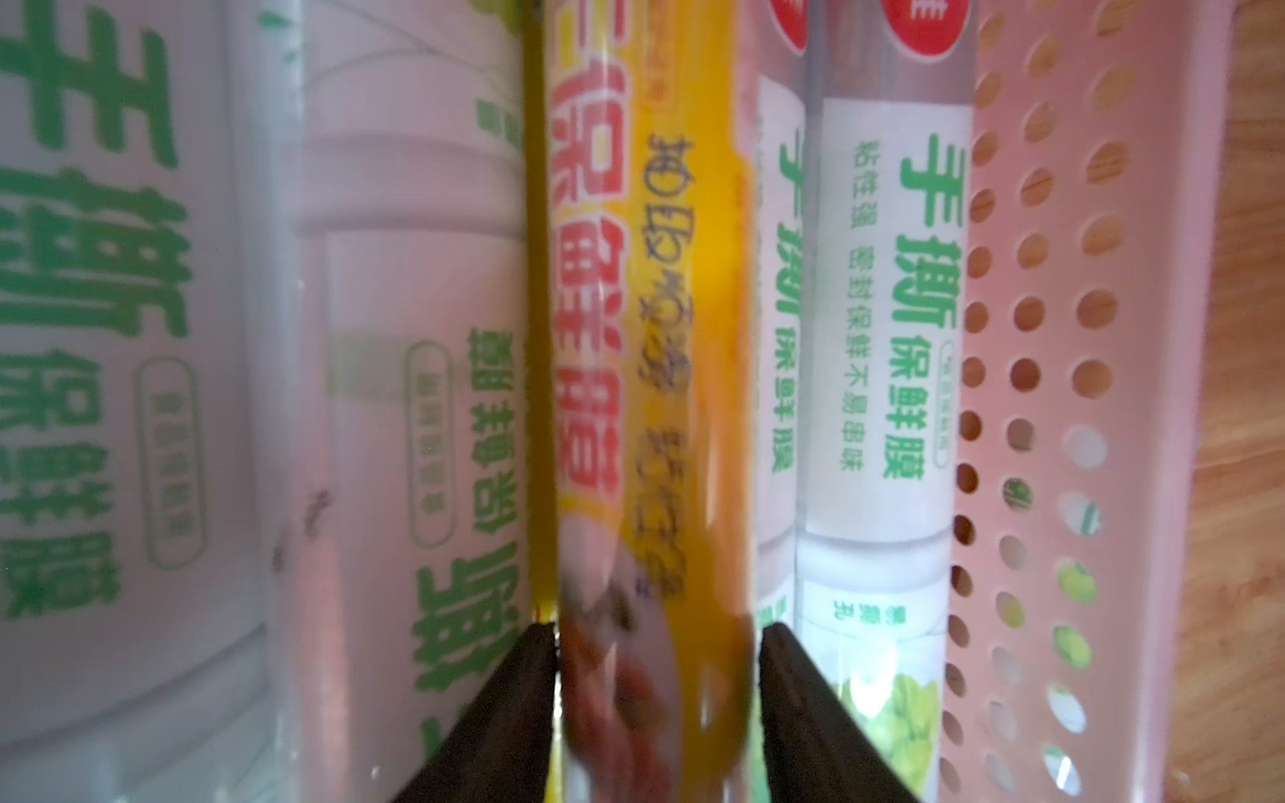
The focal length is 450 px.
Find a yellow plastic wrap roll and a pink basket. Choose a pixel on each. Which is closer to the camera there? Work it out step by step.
Yellow plastic wrap roll: at (649, 68), depth ≈ 6.5 cm
Pink basket: at (1099, 79), depth ≈ 9.8 cm
Compare the depths: 6.5 < 9.8
Closer: yellow plastic wrap roll
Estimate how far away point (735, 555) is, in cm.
7.5
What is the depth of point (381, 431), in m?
0.066
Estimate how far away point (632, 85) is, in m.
0.065
